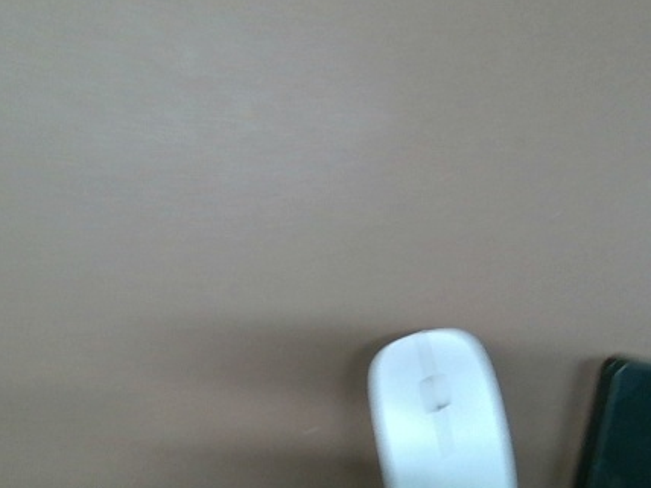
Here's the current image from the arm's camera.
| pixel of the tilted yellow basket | Not visible |
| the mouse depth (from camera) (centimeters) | 27.2 |
